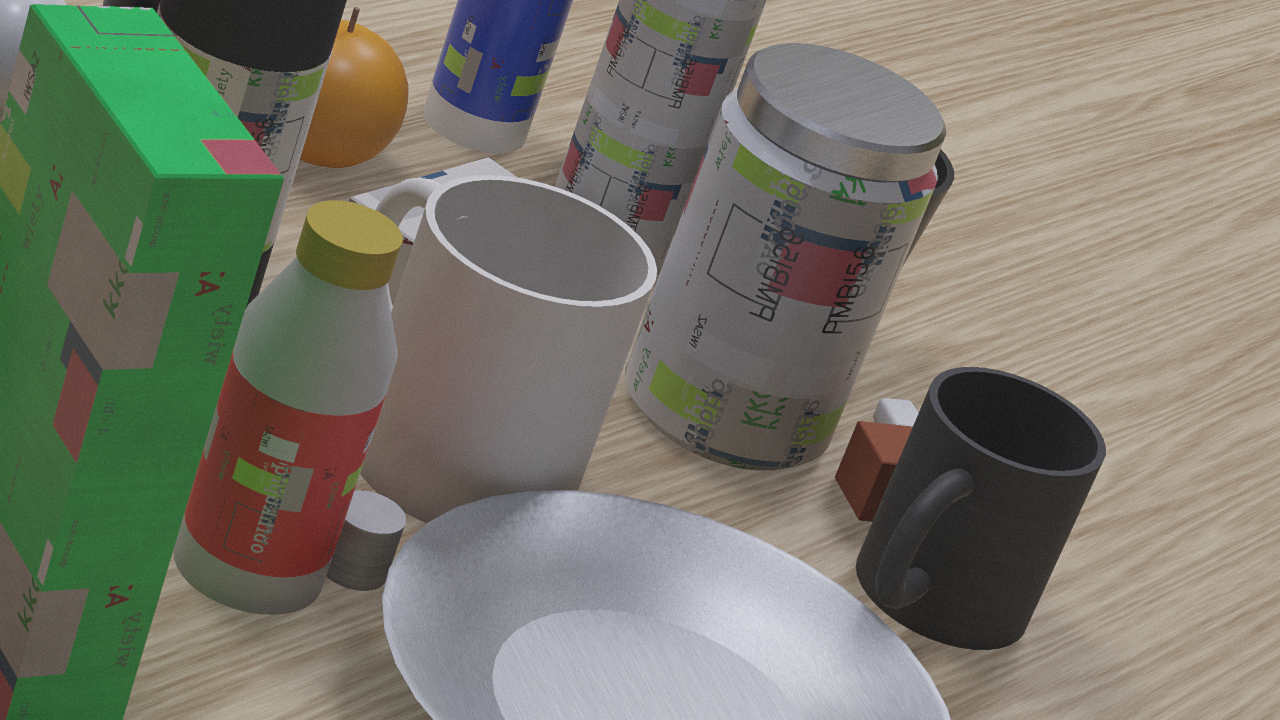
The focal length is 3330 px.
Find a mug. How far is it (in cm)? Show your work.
Position in the image: (978, 508)
Opposite edges: (922, 635), (1034, 382)
Size in pixels = √((1034 - 922)² + (635 - 382)²) = 277 px
True size ≈ 9.9 cm
Distance = focal length × true size / size in pixels = 3330 × 9.9 / 277 = 119.0 cm
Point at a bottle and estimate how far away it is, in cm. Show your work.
Position in the image: (295, 418)
Opposite edges: (238, 609), (359, 205)
Size in pixels = √((359 - 238)² + (609 - 205)²) = 422 px
True size ≈ 13.5 cm
Distance = focal length × true size / size in pixels = 3330 × 13.5 / 422 = 106.5 cm
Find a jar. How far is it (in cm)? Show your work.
Position in the image: (785, 256)
Opposite edges: (704, 456), (863, 58)
Size in pixels = √((863 - 704)² + (456 - 58)²) = 429 px
True size ≈ 15.5 cm
Distance = focal length × true size / size in pixels = 3330 × 15.5 / 429 = 120.3 cm
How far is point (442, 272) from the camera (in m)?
1.088
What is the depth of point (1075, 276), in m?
1.444
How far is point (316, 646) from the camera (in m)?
1.044
